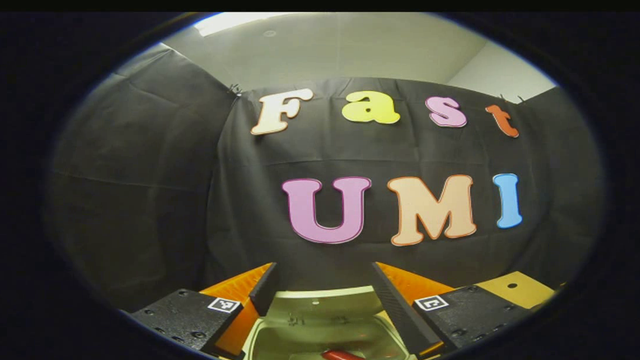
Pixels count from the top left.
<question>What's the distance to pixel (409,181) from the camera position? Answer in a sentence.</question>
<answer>It's about 600 mm away.</answer>
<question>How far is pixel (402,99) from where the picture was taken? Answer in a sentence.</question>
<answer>Its depth is about 730 mm.</answer>
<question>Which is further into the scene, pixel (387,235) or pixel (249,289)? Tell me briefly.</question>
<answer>Probably pixel (387,235).</answer>
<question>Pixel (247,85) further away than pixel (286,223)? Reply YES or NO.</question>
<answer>YES</answer>
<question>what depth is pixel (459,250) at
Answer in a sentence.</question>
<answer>Its depth is about 527 mm.</answer>
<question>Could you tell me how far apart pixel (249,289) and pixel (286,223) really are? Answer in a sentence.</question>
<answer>My estimate is 613 mm.</answer>
